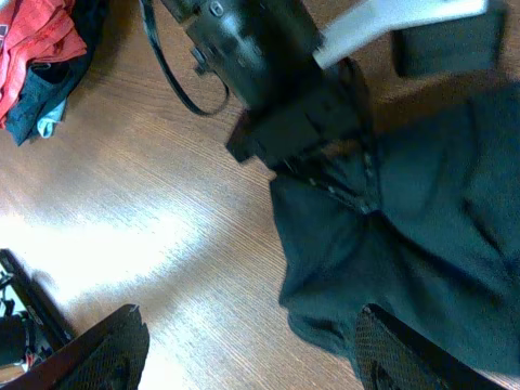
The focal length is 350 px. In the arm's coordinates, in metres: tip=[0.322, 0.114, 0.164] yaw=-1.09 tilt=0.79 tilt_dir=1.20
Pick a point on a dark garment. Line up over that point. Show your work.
Dark garment: pixel (447, 236)
Going straight down, the gripper lands at: (387, 277)
Offset right in the image ≈ 0.036 m
Offset up in the image ≈ 0.025 m
Image right, in the arm's axes = (cos(yaw), sin(yaw)) = (cos(-1.09), sin(-1.09)) = (0.462, -0.887)
Image up, in the arm's axes = (-sin(yaw), cos(yaw)) = (0.887, 0.462)
Move = offset right × image right + offset up × image up = 0.036 × (0.462, -0.887) + 0.025 × (0.887, 0.462) = (0.039, -0.020) m
Target = tip + move = (0.322, 0.114) + (0.039, -0.020) = (0.361, 0.094) m
Length of the move = √(0.039² + (-0.020)²) = 0.044 m
Lined up already (within 0.02 m)? 0.044 ≥ 0.02, so no
